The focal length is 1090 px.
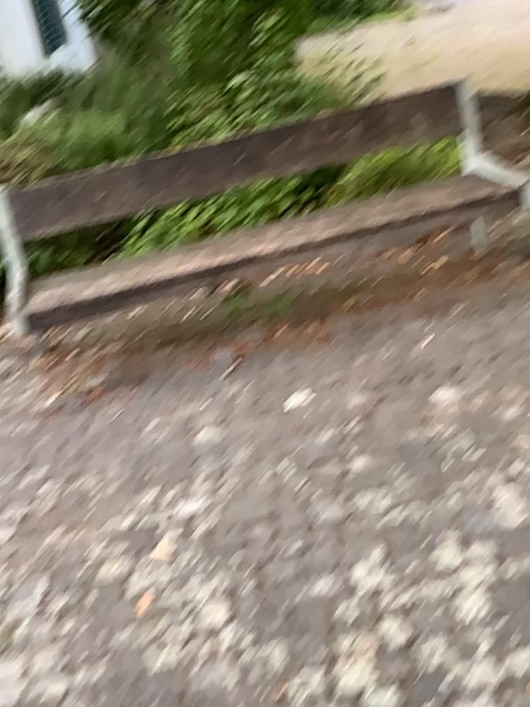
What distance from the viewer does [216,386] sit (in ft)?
12.8

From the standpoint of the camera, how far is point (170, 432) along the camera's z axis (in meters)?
3.60

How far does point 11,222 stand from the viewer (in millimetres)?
4249

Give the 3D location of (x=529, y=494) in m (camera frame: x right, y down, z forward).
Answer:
(0.66, 0.35, 2.85)

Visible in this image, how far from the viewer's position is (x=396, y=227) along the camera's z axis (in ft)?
13.7

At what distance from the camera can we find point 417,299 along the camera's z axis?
14.6 feet

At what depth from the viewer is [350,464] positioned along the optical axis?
3174 mm

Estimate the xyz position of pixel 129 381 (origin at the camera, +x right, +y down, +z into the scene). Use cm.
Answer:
(-51, 10, 411)

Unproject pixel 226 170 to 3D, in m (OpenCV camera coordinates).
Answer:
(-0.15, -0.74, 4.39)

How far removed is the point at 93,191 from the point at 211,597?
213 centimetres

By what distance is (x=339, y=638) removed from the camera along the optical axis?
8.04 ft

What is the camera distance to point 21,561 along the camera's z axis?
2983mm

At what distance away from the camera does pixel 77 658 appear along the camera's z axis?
2533mm

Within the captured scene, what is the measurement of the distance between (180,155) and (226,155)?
0.19m

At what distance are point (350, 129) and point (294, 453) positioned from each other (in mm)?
1783
